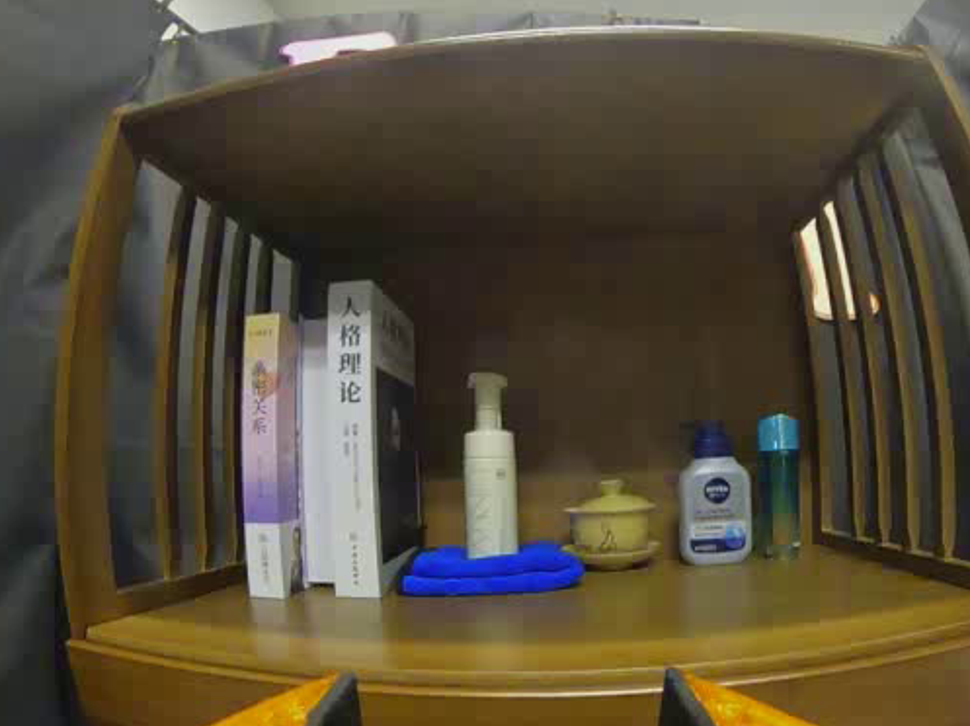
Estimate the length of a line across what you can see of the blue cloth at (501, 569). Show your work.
Real size ≈ 12.7 cm
Opposite edges: (406, 573), (581, 566)
Size in the image = √((581 − 406)² + (573 − 566)²) = 175 px
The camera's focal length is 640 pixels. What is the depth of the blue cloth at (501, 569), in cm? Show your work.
Distance from the camera = focal length × real size ÷ size in the image = 640 × 12.7 ÷ 175 = 46.4 cm
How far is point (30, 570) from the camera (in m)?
0.659
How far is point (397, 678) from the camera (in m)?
0.273
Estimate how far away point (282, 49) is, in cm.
101.5
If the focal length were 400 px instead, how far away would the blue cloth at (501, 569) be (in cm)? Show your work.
Distance from the camera = focal length × real size ÷ size in the image = 400 × 12.7 ÷ 175 = 29.0 cm
